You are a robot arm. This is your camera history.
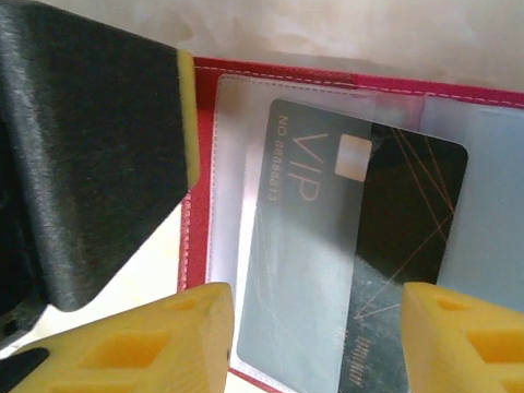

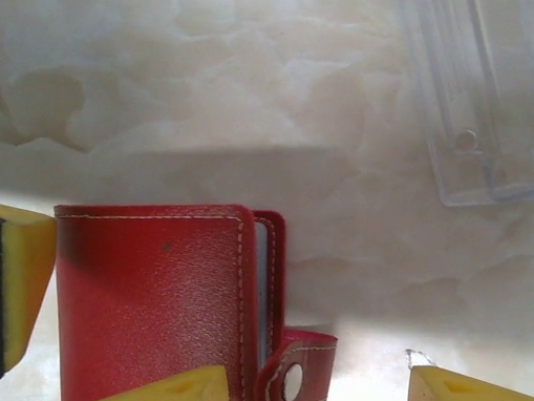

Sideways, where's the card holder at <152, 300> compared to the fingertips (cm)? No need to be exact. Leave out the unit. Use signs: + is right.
-5
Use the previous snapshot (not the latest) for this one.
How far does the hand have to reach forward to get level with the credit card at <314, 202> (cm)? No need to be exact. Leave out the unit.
4
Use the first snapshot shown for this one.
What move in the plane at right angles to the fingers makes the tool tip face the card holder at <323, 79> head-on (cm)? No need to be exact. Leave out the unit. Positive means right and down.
[0, -4]
